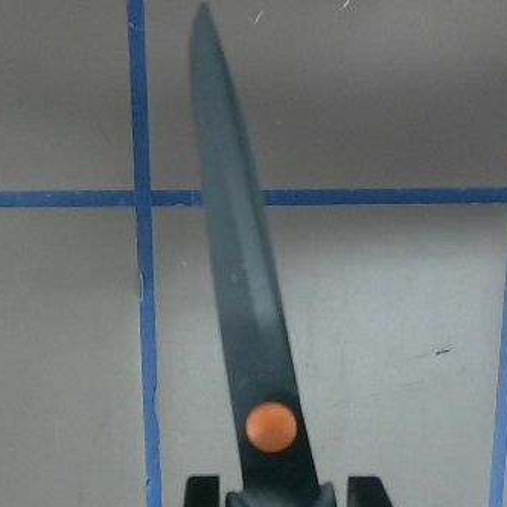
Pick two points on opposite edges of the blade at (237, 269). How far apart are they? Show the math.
Real size ≈ 1.3 cm
Opposite edges: (213, 274), (273, 263)
Size in pixels = sqrt((273 - 213)^2 + (274 - 263)^2) = 61 px
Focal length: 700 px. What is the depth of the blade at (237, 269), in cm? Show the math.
Depth = focal length * real size / size in pixels = 700 * 1.3 / 61 = 14.9 cm
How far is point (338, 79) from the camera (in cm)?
43.0
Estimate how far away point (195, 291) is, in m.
0.448
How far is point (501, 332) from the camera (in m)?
0.463
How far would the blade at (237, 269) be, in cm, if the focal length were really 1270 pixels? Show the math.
Depth = focal length * real size / size in pixels = 1270 * 1.3 / 61 = 27.1 cm
